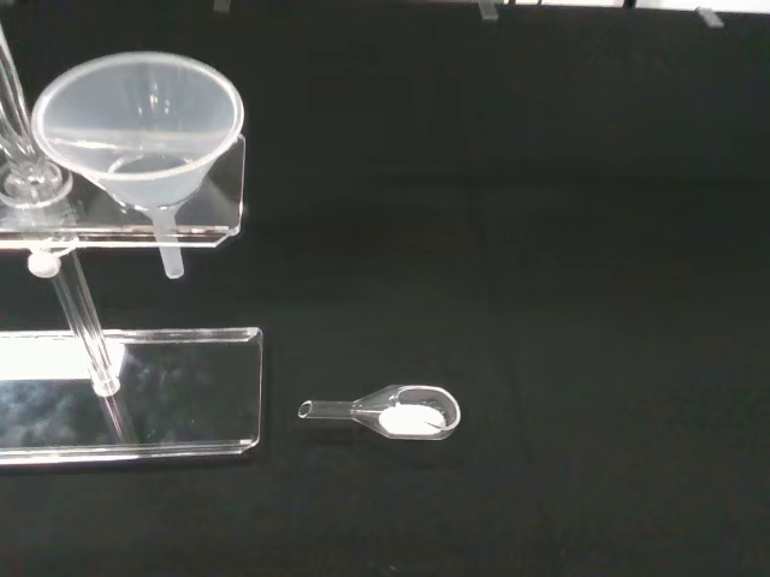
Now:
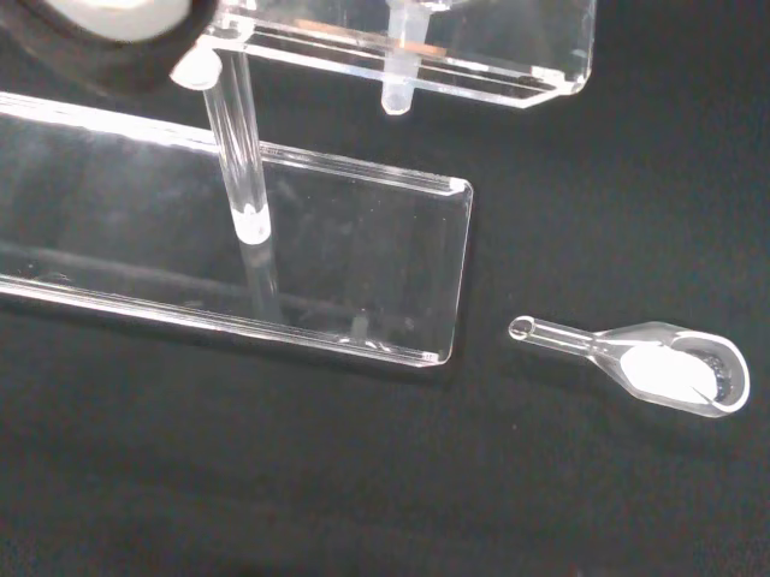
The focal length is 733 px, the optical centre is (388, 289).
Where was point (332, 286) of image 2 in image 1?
[169, 413]
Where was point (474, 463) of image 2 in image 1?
[286, 506]
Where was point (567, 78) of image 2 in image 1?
[230, 228]
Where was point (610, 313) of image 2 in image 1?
[368, 390]
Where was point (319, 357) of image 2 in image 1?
[165, 462]
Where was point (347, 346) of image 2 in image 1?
[184, 450]
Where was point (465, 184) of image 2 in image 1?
[257, 330]
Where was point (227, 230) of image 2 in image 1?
[88, 390]
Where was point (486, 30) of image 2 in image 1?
[189, 213]
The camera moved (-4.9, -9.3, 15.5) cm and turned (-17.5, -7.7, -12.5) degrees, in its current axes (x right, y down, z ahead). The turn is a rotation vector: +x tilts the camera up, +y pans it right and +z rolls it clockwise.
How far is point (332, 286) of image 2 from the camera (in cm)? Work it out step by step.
Same point in image 1: (169, 413)
Lens distortion: small
With the camera's turn undone = (169, 413) rotated by (17.5, 7.7, 12.5) degrees = (275, 150)
Disparity in y = 150 − 286 = -136 px
Pixels from centre = 150 − 289 = -139 px
Depth = (focal length × move down − pixels from centre × move ahead) ÷ disparity = (733 × (-9.3) − (-139) × 15.5) ÷ (-136) = (-6816.9 − (-2154.5)) ÷ (-136) = -4662.4 ÷ (-136) = 34.3 cm
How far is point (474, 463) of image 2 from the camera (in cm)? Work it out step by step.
Same point in image 1: (286, 506)
Lens distortion: small
With the camera's turn undone = (286, 506) rotated by (17.5, 7.7, 12.5) degrees = (369, 261)
Disparity in y = 261 − 463 = -202 px
Pixels from centre = 261 − 289 = -28 px
Depth = (focal length × move down − pixels from centre × move ahead) ÷ disparity = (733 × (-9.3) − (-28) × 15.5) ÷ (-202) = (-6816.9 − (-434)) ÷ (-202) = -6382.9 ÷ (-202) = 31.6 cm
